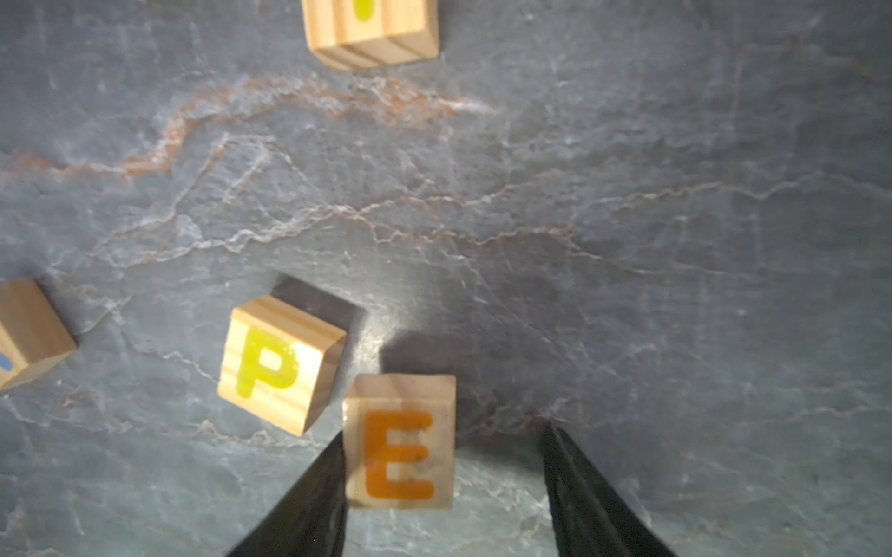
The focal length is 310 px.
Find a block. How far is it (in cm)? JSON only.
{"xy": [397, 409], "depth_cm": 8.0}
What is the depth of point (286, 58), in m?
0.09
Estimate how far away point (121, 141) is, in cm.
10.1
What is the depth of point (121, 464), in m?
0.13
